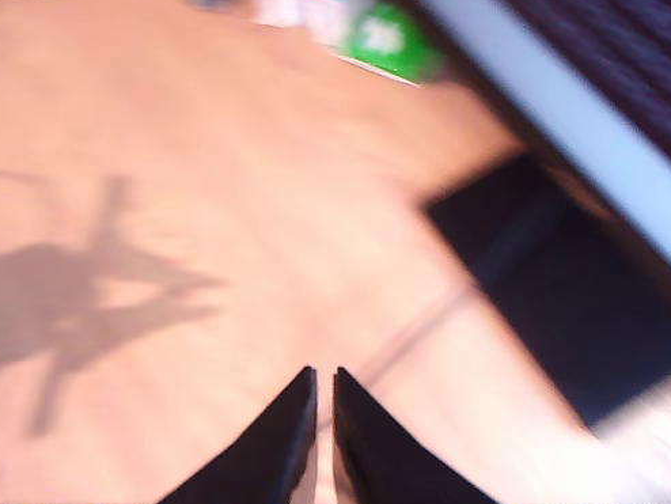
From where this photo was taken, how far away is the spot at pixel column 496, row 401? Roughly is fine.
The camera is 15 inches from the spot at pixel column 496, row 401.
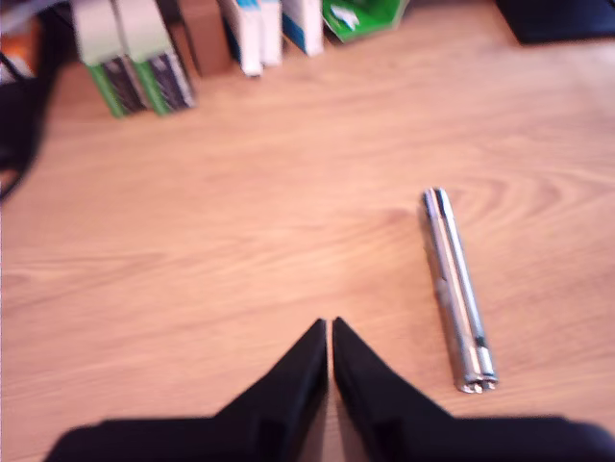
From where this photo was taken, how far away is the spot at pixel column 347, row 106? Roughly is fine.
The camera is 13 inches from the spot at pixel column 347, row 106.
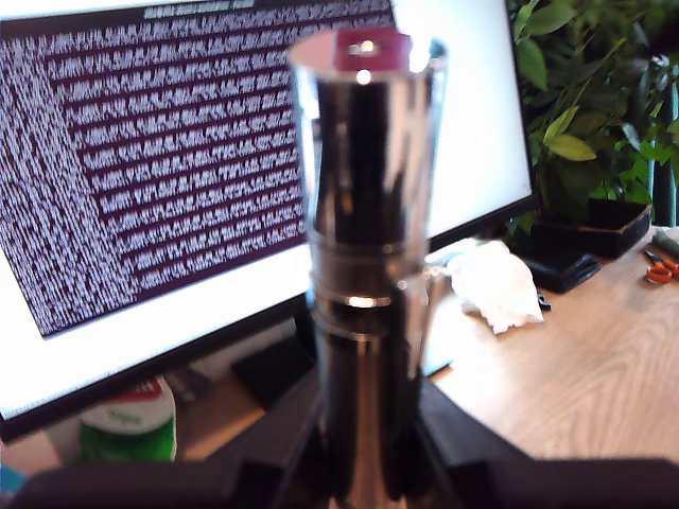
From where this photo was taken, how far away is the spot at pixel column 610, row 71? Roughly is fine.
The camera is 23 inches from the spot at pixel column 610, row 71.
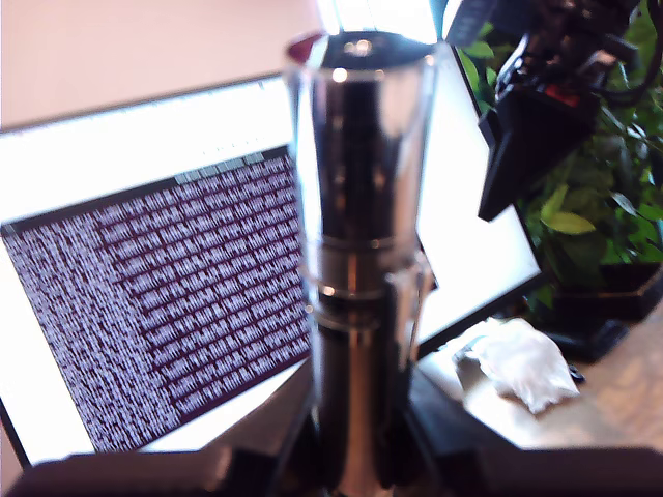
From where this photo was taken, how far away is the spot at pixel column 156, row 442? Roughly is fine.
The camera is 15 inches from the spot at pixel column 156, row 442.
